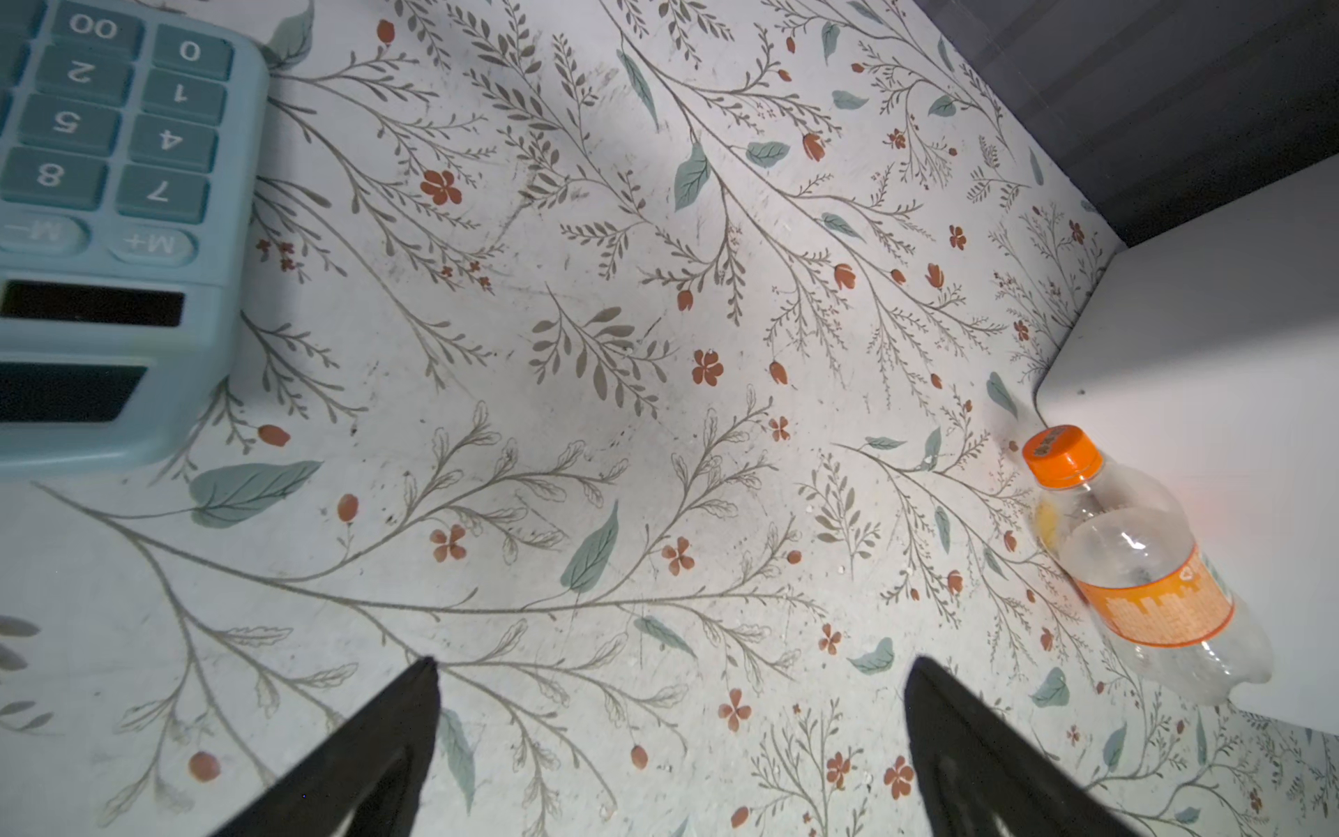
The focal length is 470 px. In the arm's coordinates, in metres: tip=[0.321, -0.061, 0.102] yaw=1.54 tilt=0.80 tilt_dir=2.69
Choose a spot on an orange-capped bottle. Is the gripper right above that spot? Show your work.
Orange-capped bottle: at (1183, 632)
Spot straight below the gripper: (572, 625)
Error right in the picture: about 0.305 m
Error up in the picture: about -0.016 m
Picture right, in the arm's axes = (cos(yaw), sin(yaw)) = (cos(1.54), sin(1.54)) = (0.031, 1.000)
Picture up, in the arm's axes = (-sin(yaw), cos(yaw)) = (-1.000, 0.031)
Move = error right * picture right + error up * picture up = 0.305 * (0.031, 1.000) + (-0.016) * (-1.000, 0.031) = (0.025, 0.305) m
Goal = tip + move = (0.321, -0.061) + (0.025, 0.305) = (0.346, 0.244) m
Distance to move = sqrt(0.025^2 + 0.305^2) = 0.306 m
Lined up (within 0.02 m)? 0.306 >= 0.02, so no
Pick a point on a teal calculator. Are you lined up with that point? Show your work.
Teal calculator: at (132, 88)
Spot straight below the gripper: (572, 625)
Error right in the picture: about -0.141 m
Error up in the picture: about 0.149 m
Picture right, in the arm's axes = (cos(yaw), sin(yaw)) = (cos(1.54), sin(1.54)) = (0.031, 1.000)
Picture up, in the arm's axes = (-sin(yaw), cos(yaw)) = (-1.000, 0.031)
Move = error right * picture right + error up * picture up = -0.141 * (0.031, 1.000) + 0.149 * (-1.000, 0.031) = (-0.153, -0.136) m
Goal = tip + move = (0.321, -0.061) + (-0.153, -0.136) = (0.168, -0.197) m
Distance to move = sqrt((-0.153)^2 + (-0.136)^2) = 0.205 m
Lined up (within 0.02 m)? 0.205 >= 0.02, so no
